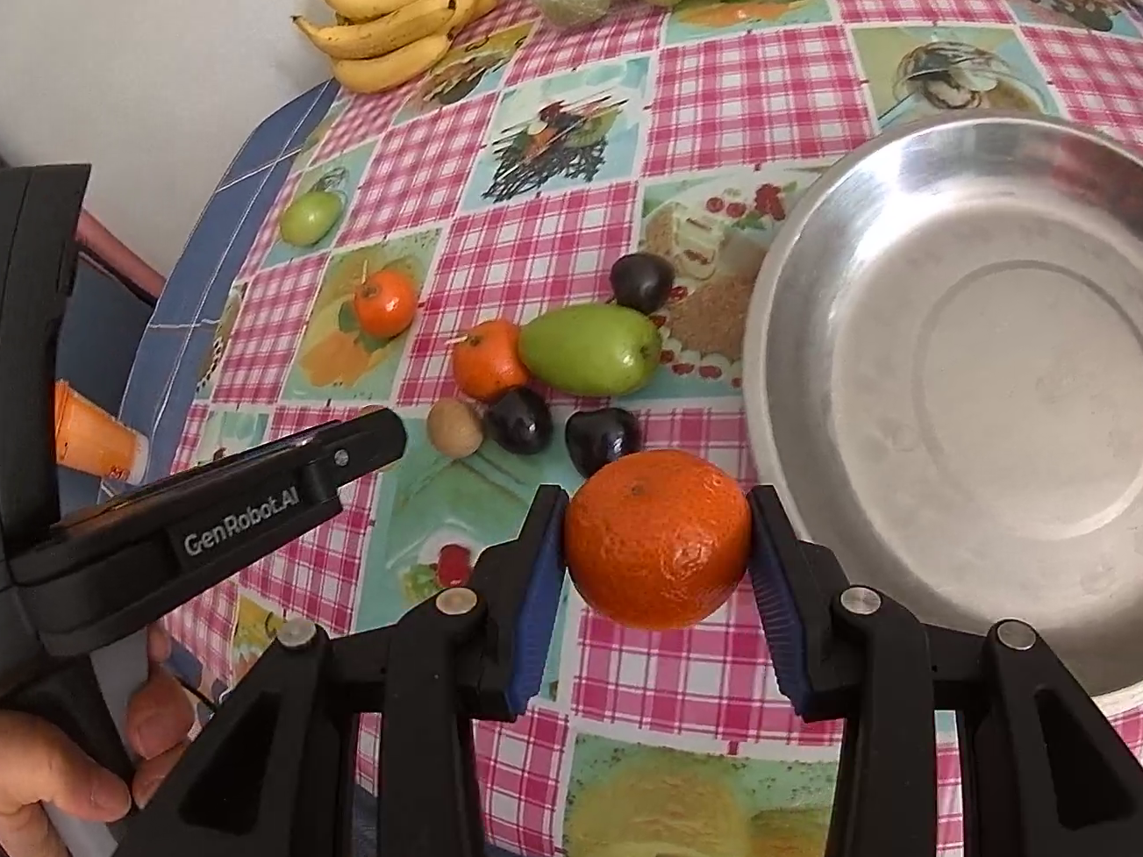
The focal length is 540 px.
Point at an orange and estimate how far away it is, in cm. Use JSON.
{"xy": [660, 525], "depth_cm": 9.4}
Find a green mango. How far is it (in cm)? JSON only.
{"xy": [592, 351], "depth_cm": 19.4}
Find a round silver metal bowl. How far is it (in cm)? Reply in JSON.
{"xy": [1016, 374], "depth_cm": 16.7}
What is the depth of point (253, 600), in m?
0.231
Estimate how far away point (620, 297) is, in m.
0.221
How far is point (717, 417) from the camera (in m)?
0.199
